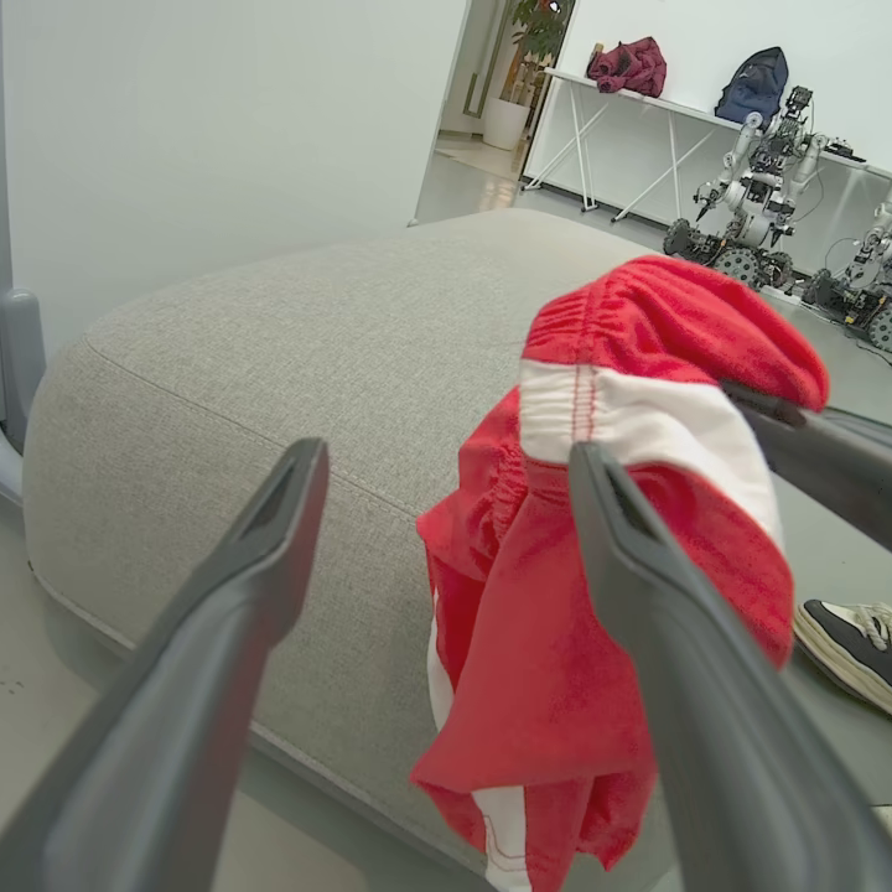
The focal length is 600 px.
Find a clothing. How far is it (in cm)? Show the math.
Pixel: (631, 66)
Opposite edges: (589, 66), (665, 66)
Size in pixels = 665 - 589 = 76 px
Physical size: about 43.5 cm
Distance = focal length * physical size / size in pixels = 600 * 43.5 / 76 = 343.4 cm
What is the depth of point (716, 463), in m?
0.122
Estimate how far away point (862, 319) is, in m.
2.868
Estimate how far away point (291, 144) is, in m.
0.941
